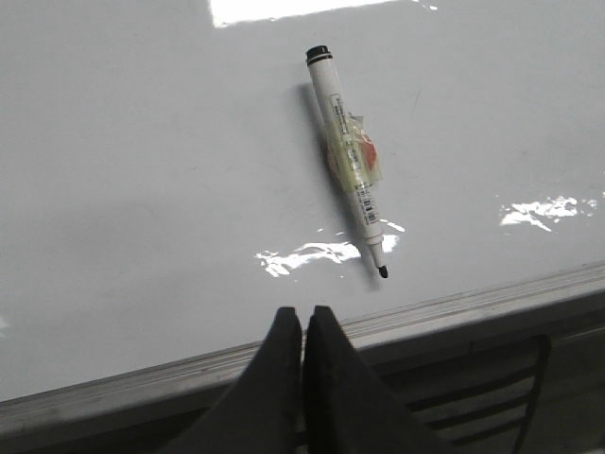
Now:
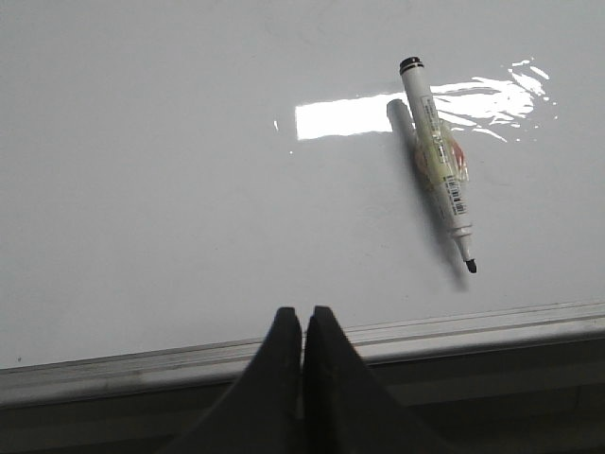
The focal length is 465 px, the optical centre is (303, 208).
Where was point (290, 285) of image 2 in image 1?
[205, 303]
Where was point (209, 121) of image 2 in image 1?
[94, 124]
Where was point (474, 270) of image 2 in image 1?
[385, 276]
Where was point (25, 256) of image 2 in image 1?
out of view
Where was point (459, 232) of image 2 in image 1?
[371, 241]
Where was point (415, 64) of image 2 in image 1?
[324, 56]
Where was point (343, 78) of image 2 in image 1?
[247, 63]
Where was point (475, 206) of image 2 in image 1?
[388, 202]
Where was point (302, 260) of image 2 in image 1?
[216, 276]
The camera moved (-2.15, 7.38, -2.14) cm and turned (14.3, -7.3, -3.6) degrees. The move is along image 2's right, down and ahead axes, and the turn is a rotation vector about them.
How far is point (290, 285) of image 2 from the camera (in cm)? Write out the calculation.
In image 1: (205, 303)
Lens distortion: small
Corrected for the turn = (205, 303) rotated by (-14.3, 7.3, 3.6) degrees = (250, 425)
Shift in y = 425 - 285 = 140 px
Pixels from centre = 425 - 208 = 217 px
Depth = (focal length * move down - pixels from centre * move ahead) / shift = (465 * 7.38 - 217 * (-2.14)) / 140 = (3431.7 - (-464.38)) / 140 = 3896.08 / 140 = 27.8 cm
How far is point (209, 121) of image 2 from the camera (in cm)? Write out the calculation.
In image 1: (94, 124)
Lens distortion: small
Corrected for the turn = (94, 124) rotated by (-14.3, 7.3, 3.6) degrees = (166, 232)
Shift in y = 232 - 121 = 111 px
Pixels from centre = 232 - 208 = 24 px
Depth = (focal length * move down - pixels from centre * move ahead) / shift = (465 * 7.38 - 24 * (-2.14)) / 111 = (3431.7 - (-51.36)) / 111 = 3483.06 / 111 = 31.4 cm
